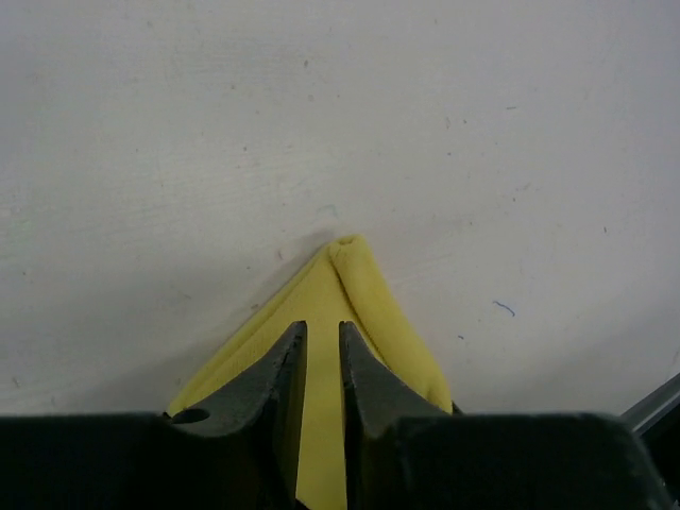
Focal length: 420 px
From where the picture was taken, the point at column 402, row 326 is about 23.3 centimeters away.
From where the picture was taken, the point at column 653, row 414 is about 37.7 centimeters away.
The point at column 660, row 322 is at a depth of 39.1 centimeters.
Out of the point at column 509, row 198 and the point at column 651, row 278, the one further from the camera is the point at column 651, row 278.
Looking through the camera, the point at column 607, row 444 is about 3.2 centimeters away.
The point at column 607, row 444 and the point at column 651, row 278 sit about 44.1 centimeters from each other.
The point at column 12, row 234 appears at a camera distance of 16.6 centimeters.
